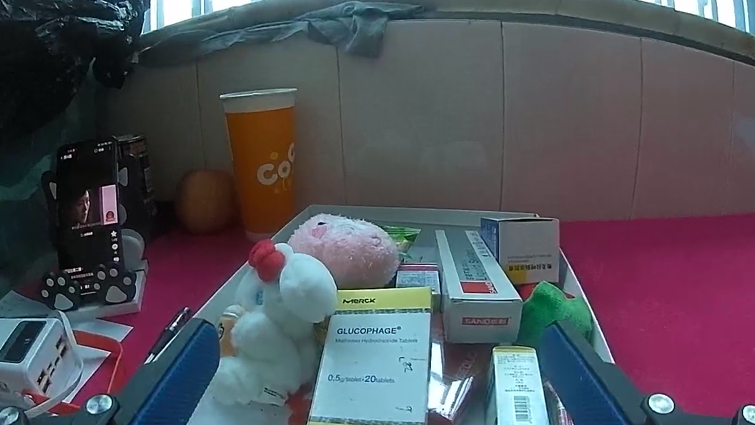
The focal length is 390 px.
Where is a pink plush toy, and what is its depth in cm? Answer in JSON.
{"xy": [345, 248], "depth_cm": 23.0}
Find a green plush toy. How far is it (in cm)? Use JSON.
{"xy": [557, 310], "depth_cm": 20.4}
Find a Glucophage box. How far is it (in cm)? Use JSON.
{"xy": [370, 385], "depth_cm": 17.0}
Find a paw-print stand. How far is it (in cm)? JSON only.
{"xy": [113, 285], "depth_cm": 27.4}
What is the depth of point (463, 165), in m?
0.456
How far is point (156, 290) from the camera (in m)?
0.323
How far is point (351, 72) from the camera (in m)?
0.434
